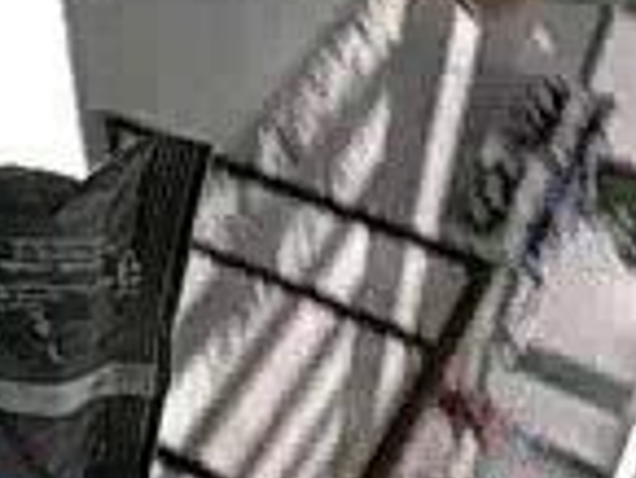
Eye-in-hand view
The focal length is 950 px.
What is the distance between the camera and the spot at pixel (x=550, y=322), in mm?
8935

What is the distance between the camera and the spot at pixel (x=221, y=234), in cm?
322.9

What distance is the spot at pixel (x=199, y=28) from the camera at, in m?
2.523

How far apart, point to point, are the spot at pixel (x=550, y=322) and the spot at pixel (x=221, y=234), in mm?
6212

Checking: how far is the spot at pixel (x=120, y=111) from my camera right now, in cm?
230.4

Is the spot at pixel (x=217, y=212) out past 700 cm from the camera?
no

